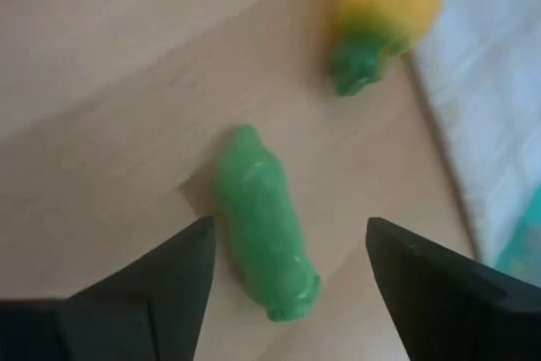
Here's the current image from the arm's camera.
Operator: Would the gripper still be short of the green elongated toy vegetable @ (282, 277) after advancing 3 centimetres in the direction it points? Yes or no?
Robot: no
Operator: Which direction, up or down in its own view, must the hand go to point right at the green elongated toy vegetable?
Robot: down
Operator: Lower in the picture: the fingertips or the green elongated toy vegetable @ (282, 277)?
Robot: the green elongated toy vegetable @ (282, 277)
